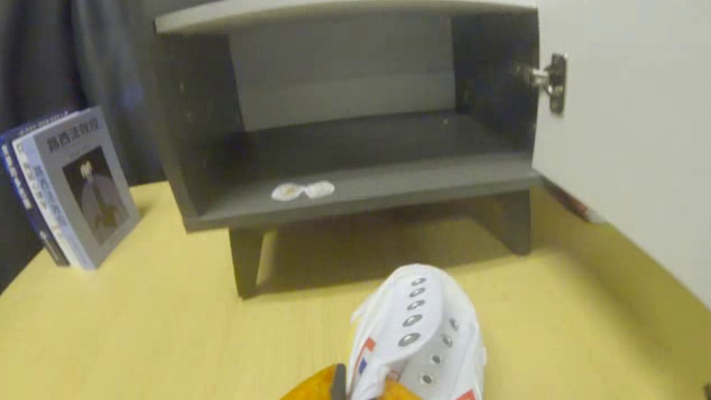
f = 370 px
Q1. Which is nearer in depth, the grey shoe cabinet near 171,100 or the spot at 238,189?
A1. the grey shoe cabinet near 171,100

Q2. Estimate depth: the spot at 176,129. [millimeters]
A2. 291 millimeters

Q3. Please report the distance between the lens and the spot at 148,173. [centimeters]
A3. 75 centimeters

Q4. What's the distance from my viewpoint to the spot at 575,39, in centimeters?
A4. 24 centimeters

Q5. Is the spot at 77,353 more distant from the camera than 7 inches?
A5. yes

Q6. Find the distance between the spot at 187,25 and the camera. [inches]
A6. 10 inches

